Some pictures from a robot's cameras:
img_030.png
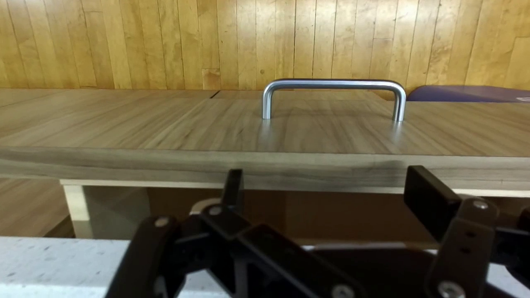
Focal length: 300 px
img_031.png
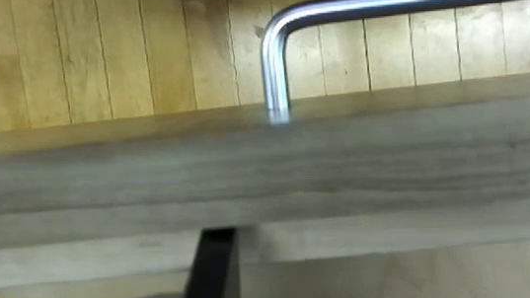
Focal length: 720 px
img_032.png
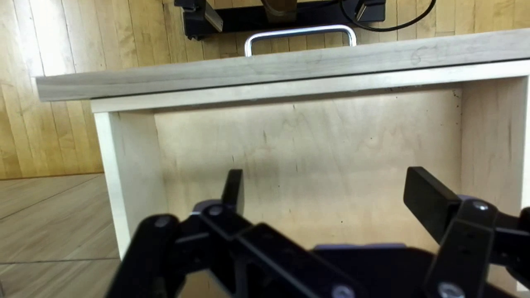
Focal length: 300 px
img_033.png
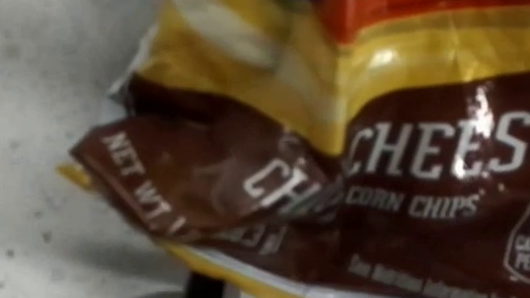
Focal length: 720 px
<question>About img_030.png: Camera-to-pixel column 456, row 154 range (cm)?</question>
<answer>18 cm</answer>
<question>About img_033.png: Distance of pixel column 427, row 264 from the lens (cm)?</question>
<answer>12 cm</answer>
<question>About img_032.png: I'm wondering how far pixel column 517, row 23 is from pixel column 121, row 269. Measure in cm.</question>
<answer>123 cm</answer>
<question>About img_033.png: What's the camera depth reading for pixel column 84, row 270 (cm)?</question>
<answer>17 cm</answer>
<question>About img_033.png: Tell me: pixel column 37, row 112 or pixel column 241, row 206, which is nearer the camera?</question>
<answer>pixel column 241, row 206</answer>
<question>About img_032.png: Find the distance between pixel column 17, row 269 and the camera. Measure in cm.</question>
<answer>42 cm</answer>
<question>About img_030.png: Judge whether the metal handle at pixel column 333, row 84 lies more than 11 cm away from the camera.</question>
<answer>yep</answer>
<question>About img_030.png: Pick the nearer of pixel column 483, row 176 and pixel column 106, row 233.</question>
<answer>pixel column 483, row 176</answer>
